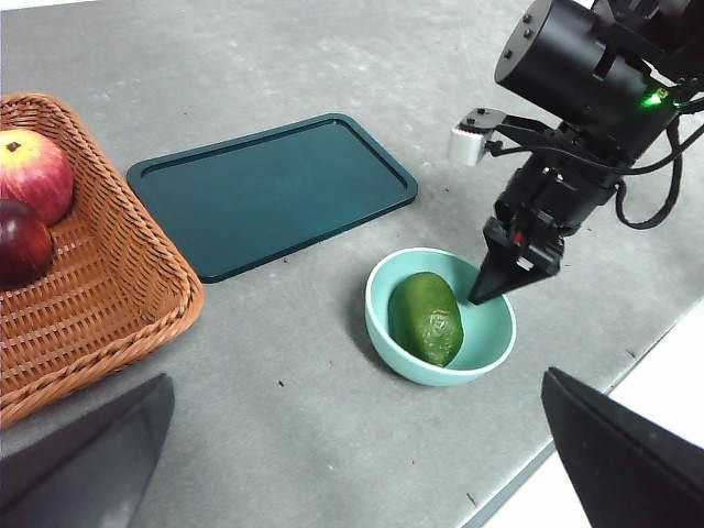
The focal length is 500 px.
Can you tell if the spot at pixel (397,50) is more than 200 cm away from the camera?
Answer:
no
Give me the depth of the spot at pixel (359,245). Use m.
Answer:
approx. 0.490 m
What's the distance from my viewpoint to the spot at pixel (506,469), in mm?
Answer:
approx. 371 mm
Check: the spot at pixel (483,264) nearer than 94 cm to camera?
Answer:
yes
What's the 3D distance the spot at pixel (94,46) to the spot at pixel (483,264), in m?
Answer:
approx. 0.556 m
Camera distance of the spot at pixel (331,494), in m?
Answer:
approx. 0.338 m
